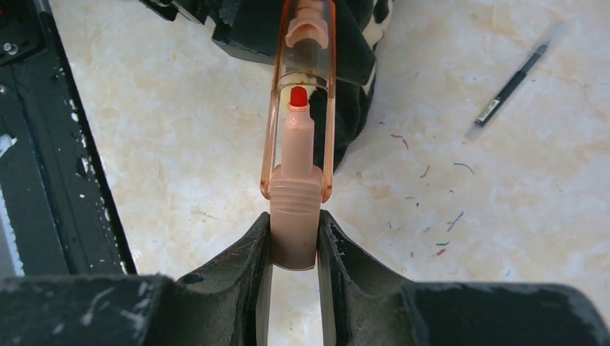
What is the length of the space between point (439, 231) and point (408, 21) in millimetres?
218

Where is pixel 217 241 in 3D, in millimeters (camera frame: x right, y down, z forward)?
(-93, 71, 331)

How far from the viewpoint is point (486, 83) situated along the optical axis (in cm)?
30.8

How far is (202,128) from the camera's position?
0.344 m

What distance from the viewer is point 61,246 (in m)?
0.349

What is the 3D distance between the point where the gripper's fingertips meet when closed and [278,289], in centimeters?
19.6

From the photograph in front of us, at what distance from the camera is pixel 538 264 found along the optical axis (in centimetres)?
28.8

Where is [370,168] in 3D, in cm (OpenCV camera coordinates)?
(6.7, -0.7, 31.6)

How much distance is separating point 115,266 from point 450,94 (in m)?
0.402

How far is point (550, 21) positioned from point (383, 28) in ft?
0.546

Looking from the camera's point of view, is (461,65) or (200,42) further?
(200,42)

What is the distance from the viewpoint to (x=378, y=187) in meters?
0.314

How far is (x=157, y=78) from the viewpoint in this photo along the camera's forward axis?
35.7 cm

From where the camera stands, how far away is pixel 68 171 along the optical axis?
360mm

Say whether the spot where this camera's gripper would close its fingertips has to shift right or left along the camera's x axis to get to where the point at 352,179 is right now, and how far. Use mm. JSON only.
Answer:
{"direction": "right", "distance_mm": 52}

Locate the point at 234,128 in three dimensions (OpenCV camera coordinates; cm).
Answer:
(-7.8, -5.1, 33.9)

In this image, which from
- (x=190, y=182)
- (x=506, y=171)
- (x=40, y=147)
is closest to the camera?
(x=506, y=171)

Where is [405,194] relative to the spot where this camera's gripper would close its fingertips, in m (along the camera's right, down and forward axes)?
(0.104, -0.001, 0.161)

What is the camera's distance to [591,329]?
32 millimetres

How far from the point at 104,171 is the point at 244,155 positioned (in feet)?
0.554

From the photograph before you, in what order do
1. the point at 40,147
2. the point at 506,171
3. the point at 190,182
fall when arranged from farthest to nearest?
the point at 40,147
the point at 190,182
the point at 506,171

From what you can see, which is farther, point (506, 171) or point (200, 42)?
point (200, 42)

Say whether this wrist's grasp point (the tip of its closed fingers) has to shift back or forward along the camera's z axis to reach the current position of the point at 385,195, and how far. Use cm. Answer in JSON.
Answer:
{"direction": "forward", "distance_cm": 16.3}

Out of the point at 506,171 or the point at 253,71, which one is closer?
the point at 506,171

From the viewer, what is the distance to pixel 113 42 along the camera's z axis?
14.55 inches

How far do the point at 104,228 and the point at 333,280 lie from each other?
1.154 ft

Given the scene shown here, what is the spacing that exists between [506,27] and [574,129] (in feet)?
0.391
